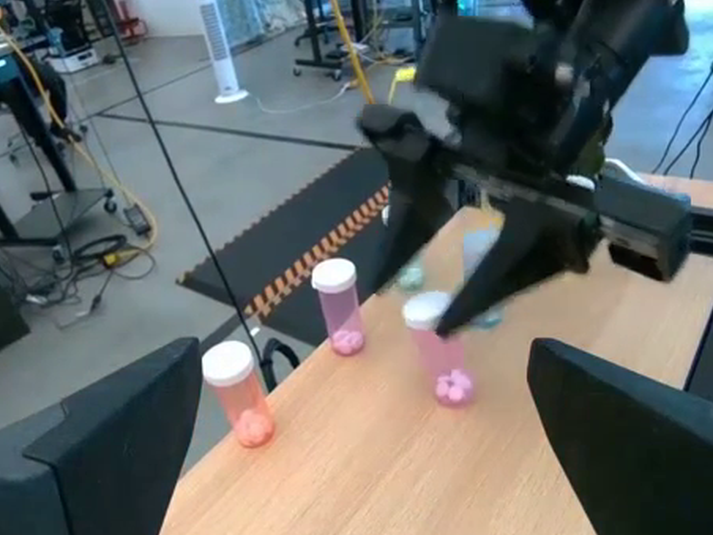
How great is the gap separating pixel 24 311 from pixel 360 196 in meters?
1.707

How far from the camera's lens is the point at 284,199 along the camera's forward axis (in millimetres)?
2736

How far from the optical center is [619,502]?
81 mm

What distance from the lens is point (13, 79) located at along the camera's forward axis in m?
2.449

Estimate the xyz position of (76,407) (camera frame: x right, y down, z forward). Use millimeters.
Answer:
(-41, 21, 71)

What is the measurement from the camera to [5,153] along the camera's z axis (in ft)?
11.818

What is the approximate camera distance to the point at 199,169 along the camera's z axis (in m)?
3.238

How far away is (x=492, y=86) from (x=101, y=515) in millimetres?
204

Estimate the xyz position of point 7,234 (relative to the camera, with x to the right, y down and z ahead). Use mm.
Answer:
(-1863, -178, 2567)

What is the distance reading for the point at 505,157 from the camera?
10.26 inches

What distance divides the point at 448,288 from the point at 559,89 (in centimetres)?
18.2

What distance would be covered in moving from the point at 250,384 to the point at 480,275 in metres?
0.129

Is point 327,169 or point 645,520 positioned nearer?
point 645,520

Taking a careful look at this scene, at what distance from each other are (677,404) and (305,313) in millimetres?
1890

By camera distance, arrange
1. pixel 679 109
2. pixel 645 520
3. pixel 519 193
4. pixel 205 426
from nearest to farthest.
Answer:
1. pixel 645 520
2. pixel 519 193
3. pixel 205 426
4. pixel 679 109

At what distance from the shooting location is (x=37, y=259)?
8.372 feet

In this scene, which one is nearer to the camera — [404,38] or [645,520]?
[645,520]

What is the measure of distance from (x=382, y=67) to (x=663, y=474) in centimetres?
461.3

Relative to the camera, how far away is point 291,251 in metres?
2.315

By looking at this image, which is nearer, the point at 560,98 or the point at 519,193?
the point at 560,98

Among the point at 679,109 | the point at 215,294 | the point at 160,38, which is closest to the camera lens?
the point at 215,294

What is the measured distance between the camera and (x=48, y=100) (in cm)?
263.1

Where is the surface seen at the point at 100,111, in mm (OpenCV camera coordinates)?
(-2335, -1422, 4483)
